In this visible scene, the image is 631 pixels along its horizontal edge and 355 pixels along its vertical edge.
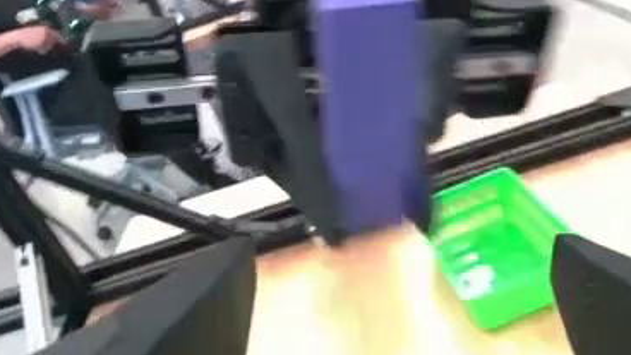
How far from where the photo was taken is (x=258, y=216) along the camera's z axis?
0.693m

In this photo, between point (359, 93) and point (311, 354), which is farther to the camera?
point (311, 354)

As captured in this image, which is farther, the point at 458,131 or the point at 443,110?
the point at 458,131

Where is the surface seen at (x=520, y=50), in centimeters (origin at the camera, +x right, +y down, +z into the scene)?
(9.1, -5.6, 23.7)

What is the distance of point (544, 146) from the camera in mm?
628

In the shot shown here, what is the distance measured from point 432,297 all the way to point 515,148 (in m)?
0.245

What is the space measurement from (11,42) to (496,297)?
6.515 feet

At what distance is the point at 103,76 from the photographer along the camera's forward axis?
218 mm

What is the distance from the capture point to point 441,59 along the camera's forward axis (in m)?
0.192

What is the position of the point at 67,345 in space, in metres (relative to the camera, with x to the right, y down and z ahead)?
(-0.028, 0.019, 0.066)

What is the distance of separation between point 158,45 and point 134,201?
1.429 ft

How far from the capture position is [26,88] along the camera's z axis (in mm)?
1999

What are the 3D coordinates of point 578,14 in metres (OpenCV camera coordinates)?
(1.482, -0.916, 2.972)

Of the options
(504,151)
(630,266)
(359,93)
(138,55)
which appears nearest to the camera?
(630,266)

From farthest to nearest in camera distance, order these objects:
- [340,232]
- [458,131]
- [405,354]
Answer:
1. [458,131]
2. [405,354]
3. [340,232]

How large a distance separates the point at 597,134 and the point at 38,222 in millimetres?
640

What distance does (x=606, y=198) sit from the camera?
1.784ft

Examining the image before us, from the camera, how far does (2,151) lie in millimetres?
589

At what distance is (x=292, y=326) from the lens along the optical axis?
0.545 metres

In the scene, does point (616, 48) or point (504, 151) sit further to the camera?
point (616, 48)

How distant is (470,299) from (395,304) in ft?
0.313

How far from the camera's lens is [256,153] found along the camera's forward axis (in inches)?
8.51

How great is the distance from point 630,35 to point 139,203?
2.712m
